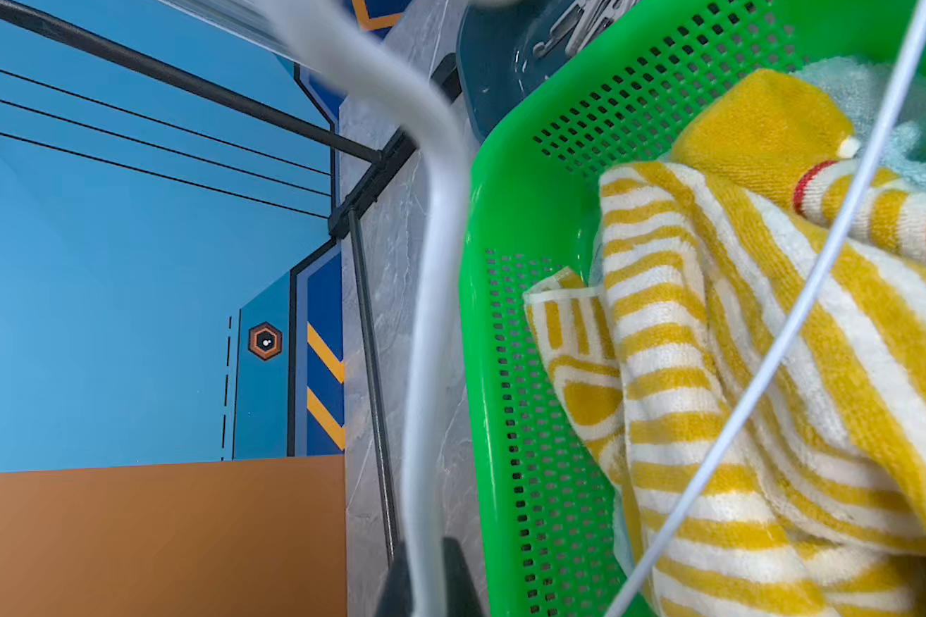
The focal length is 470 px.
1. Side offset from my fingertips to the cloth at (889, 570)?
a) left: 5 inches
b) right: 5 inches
b
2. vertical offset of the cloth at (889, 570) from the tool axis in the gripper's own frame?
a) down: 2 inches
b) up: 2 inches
a
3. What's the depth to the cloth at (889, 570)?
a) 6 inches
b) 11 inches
a
